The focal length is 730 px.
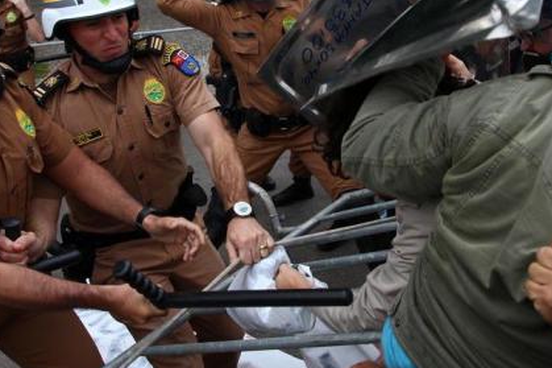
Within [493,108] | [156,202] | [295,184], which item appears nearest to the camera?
[493,108]

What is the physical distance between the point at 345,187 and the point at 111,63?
1.84 metres

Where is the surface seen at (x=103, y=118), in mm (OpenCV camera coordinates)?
(-694, -267, 3006)

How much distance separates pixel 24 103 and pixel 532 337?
195cm

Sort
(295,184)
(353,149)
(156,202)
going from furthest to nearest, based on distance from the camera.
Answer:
(295,184), (156,202), (353,149)

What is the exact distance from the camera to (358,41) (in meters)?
1.67

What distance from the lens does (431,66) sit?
5.25 ft

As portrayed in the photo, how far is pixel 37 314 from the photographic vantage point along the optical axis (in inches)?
107

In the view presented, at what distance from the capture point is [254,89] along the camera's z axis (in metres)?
4.64

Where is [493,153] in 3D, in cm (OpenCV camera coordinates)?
(39, -5, 130)

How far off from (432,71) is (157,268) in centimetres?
184

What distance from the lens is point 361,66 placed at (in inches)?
60.3

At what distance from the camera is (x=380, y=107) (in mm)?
1549

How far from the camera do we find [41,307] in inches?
89.5

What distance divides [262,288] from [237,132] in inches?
119

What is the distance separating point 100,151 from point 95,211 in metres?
0.25

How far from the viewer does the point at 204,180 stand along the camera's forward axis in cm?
604

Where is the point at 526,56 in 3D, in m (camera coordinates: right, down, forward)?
(1.01, -0.51, 2.87)

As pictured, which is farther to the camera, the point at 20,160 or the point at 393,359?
the point at 20,160

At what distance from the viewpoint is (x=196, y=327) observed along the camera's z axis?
10.5ft

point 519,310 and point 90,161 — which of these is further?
point 90,161

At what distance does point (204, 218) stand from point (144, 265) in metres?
1.17

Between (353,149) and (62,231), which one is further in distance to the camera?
(62,231)
